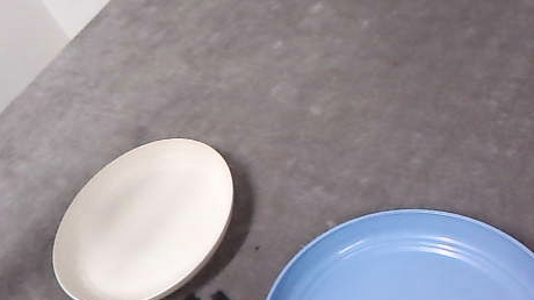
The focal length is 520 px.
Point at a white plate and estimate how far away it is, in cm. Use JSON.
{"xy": [149, 220], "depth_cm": 53.6}
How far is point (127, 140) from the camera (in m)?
0.641
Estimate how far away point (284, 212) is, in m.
0.470
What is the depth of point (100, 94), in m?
0.731
